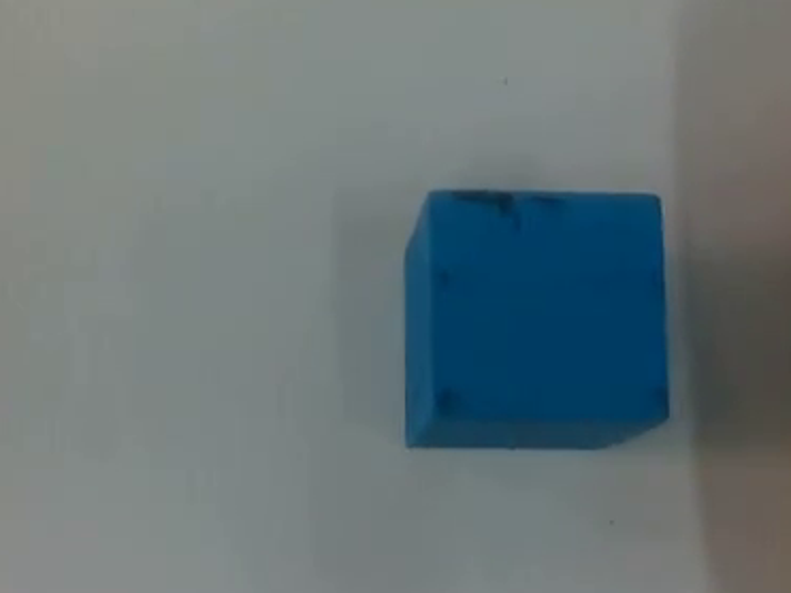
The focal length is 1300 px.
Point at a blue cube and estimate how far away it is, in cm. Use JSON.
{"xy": [534, 289], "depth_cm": 27.1}
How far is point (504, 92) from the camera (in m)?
0.33
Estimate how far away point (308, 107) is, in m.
0.33
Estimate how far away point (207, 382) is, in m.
0.31
